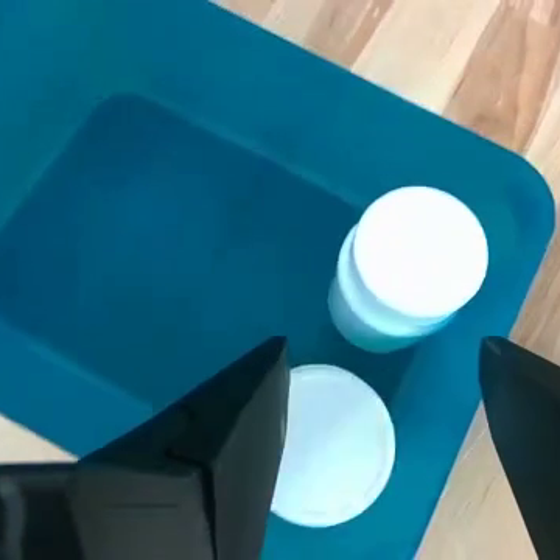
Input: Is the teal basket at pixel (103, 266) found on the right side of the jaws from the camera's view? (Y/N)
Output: N
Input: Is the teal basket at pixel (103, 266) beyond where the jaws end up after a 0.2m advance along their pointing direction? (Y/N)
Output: N
